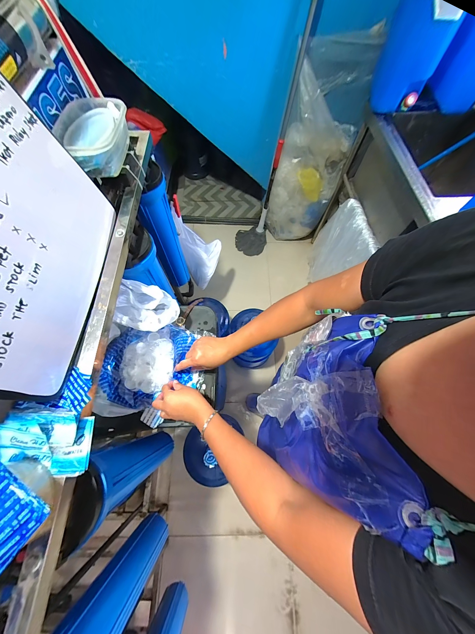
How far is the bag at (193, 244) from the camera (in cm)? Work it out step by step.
Endpoints: (175, 198), (203, 289)
Actual span ≈ 44.5 cm
Span in pixels = √((203 − 175)² + (289 − 198)²) = 95 px
Focal length ≈ 220 px
Depth = focal length × actual span ÷ span in pixels = 220 × 44.5 ÷ 95 = 103.1 cm
